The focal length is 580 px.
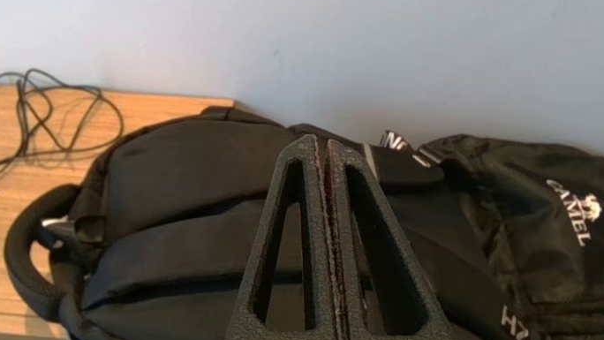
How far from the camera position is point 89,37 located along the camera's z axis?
0.721 m

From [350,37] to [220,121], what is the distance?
0.670 ft

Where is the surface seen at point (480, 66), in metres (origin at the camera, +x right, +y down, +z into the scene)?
(0.212, -0.123, 0.696)

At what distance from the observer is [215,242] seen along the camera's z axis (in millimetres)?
446

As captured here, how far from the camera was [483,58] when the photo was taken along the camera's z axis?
0.690 m

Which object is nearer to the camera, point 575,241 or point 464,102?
point 575,241

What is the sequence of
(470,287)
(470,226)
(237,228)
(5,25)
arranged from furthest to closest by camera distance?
(5,25) > (470,226) > (470,287) > (237,228)

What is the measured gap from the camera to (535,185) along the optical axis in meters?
0.682

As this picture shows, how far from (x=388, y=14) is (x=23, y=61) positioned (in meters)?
0.485

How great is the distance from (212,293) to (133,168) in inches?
6.78

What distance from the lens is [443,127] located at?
76.5 centimetres

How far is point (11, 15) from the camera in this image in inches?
27.87

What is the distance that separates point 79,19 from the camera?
0.703 m

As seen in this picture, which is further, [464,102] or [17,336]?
[464,102]

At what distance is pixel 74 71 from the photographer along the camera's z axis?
2.502 feet

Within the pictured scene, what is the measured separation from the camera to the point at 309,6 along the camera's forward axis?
66.4 centimetres

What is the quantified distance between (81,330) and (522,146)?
0.557m

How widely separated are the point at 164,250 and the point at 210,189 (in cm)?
7.2

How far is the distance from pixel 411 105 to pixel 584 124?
0.715 ft

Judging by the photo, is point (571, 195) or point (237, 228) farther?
point (571, 195)

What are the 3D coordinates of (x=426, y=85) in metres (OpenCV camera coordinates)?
(0.154, -0.105, 0.723)

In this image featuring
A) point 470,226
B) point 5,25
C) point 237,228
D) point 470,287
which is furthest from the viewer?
point 5,25

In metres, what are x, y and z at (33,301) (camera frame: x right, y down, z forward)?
(-0.226, 0.110, 0.467)
